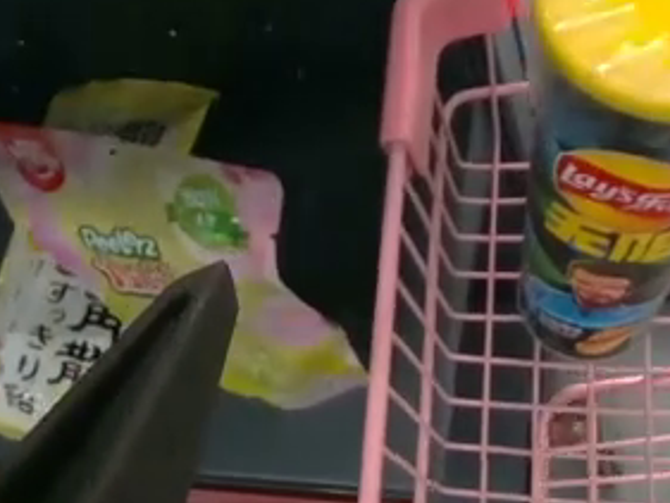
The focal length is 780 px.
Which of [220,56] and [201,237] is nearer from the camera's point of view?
[201,237]

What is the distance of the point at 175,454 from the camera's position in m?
0.103

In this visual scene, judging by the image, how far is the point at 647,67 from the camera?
0.181 m

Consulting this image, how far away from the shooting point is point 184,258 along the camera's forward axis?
376 mm

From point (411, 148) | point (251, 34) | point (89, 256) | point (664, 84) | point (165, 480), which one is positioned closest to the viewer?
point (165, 480)

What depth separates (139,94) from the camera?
626 millimetres

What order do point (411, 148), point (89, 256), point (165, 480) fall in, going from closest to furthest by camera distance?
point (165, 480) < point (411, 148) < point (89, 256)

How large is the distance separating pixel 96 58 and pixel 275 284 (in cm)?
33.4

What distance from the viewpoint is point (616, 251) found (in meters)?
0.250

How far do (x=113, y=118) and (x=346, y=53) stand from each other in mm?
188

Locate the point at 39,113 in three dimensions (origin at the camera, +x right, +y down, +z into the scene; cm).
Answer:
(-22.9, -10.7, 68.3)

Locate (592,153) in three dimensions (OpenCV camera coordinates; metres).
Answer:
(0.070, -0.027, 0.208)

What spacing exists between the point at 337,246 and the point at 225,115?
0.467 feet

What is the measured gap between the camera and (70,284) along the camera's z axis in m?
0.567

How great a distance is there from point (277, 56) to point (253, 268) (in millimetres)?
257

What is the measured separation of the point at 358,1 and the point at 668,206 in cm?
32.2

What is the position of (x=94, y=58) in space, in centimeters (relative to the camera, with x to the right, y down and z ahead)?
(-16.9, -13.7, 61.7)

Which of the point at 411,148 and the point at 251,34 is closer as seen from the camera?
the point at 411,148

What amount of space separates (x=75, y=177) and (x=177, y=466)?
0.312 metres

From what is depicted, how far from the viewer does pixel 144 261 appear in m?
0.396

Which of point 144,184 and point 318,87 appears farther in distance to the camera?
point 318,87

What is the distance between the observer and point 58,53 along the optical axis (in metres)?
0.623

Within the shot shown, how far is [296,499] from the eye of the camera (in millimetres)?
482
